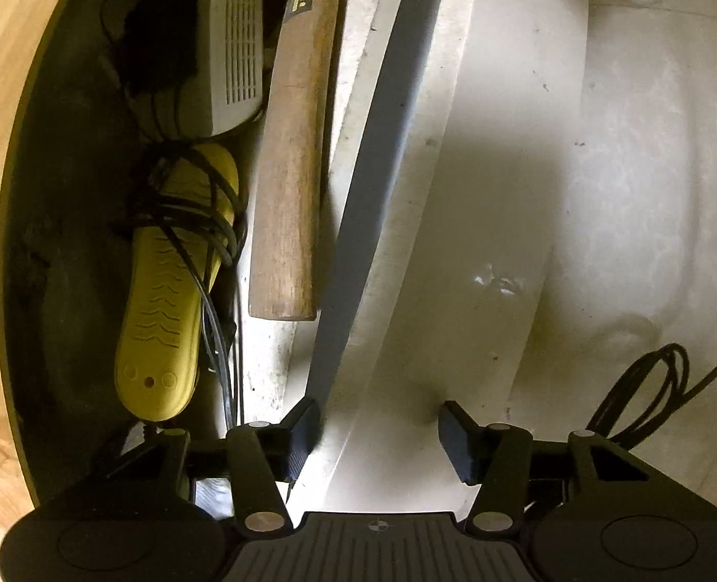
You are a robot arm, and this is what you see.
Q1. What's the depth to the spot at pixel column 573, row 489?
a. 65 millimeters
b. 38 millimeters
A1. a

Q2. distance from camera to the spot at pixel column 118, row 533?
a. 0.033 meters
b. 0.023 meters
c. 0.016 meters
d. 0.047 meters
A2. d

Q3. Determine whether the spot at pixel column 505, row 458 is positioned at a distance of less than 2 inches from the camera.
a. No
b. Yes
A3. a

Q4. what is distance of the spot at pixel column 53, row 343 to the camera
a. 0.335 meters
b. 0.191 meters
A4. b

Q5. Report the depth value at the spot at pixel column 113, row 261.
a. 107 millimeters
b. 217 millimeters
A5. b

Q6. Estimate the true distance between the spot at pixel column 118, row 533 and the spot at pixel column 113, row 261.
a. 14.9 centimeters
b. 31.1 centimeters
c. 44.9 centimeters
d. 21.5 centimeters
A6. d

